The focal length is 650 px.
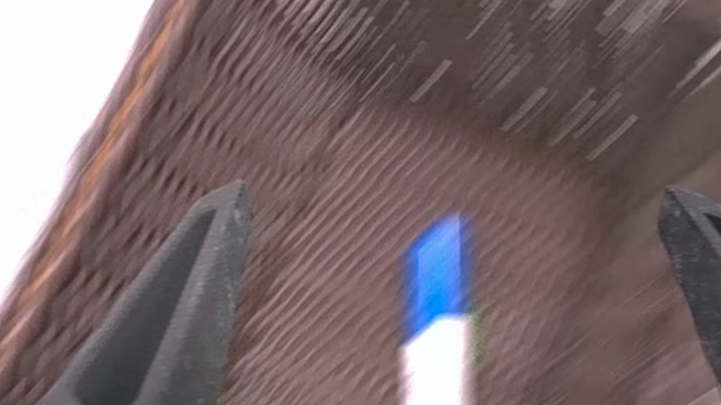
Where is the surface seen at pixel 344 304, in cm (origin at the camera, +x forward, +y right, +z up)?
(27.8, -0.6, -4.4)

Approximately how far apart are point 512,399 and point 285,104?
0.151 metres

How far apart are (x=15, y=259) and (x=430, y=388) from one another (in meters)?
0.248

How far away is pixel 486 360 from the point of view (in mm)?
252

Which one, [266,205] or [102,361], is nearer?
[102,361]

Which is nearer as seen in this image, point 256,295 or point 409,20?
point 409,20

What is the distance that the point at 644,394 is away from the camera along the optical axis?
156 mm

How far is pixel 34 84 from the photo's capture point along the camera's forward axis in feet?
1.313

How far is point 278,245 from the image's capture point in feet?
0.966

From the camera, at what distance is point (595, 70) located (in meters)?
0.211

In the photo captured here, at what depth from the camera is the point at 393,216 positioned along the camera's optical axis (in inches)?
11.08

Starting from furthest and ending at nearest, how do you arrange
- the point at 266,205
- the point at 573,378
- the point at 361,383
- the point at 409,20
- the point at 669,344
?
the point at 266,205, the point at 361,383, the point at 409,20, the point at 573,378, the point at 669,344

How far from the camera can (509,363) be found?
24.9 centimetres

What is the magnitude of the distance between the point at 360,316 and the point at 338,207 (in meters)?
0.050

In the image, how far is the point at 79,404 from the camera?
0.249ft

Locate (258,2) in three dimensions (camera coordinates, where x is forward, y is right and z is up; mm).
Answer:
(244, -37, 73)

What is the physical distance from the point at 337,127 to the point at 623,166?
0.414 feet

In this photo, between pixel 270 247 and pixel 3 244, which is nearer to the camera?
pixel 270 247

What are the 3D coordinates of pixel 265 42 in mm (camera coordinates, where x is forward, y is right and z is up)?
(255, -36, 61)

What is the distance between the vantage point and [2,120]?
1.316 feet

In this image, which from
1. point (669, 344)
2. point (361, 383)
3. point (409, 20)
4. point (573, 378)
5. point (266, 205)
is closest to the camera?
point (669, 344)

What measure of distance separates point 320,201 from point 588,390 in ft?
0.477
